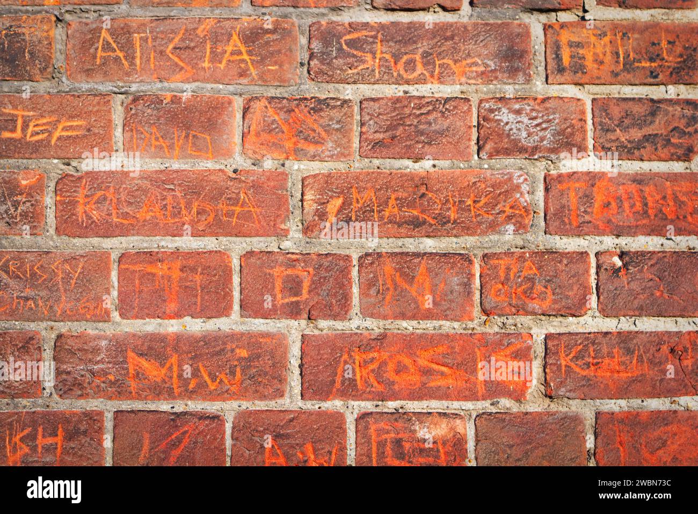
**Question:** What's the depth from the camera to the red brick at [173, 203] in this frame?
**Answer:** 801 millimetres.

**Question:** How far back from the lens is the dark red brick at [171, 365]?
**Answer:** 797 millimetres.

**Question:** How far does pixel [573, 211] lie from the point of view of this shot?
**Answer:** 802 millimetres.

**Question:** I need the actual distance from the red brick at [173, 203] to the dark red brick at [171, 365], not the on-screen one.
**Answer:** 171 millimetres.

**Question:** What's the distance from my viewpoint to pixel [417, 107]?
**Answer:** 807 millimetres.

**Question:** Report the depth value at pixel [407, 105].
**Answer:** 807 millimetres.

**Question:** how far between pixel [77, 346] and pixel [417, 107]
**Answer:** 439 millimetres.

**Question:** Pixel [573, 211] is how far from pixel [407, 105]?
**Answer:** 209 millimetres.

